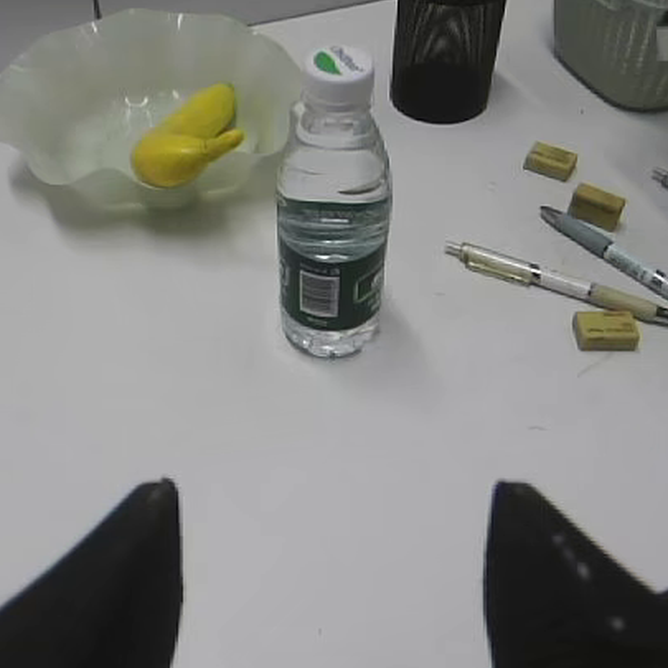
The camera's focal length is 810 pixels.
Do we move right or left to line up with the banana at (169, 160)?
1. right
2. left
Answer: 2
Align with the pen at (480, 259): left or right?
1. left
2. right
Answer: 2
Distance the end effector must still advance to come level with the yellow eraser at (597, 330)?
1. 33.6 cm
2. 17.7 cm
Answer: 1
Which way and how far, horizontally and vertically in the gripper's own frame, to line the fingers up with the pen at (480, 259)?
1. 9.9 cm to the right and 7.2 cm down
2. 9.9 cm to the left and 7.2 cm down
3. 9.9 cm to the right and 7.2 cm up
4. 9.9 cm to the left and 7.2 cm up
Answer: 1
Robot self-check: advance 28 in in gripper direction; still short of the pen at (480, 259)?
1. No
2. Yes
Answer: 1
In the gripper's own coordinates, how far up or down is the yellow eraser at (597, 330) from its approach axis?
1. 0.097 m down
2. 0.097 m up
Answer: 1
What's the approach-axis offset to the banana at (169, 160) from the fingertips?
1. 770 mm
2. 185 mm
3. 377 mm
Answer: 3
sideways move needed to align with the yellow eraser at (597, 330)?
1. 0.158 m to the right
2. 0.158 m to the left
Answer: 1
